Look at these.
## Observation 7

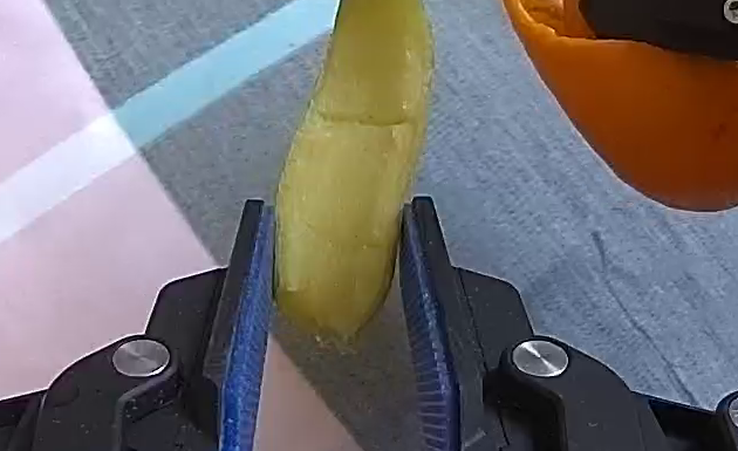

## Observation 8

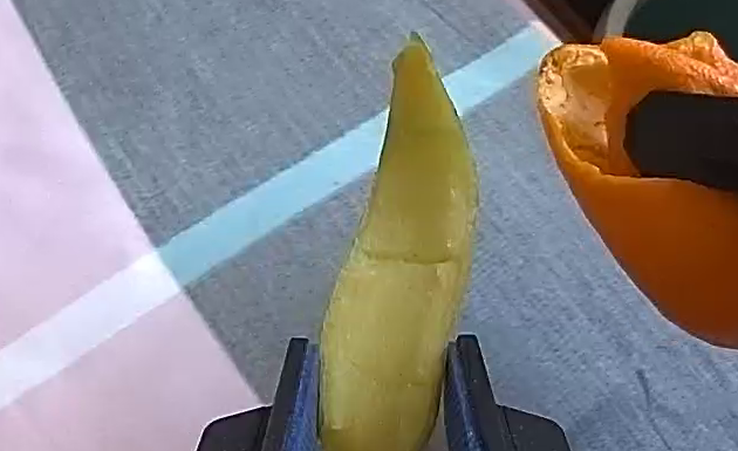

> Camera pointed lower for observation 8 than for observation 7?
no
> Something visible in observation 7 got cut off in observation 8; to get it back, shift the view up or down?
down
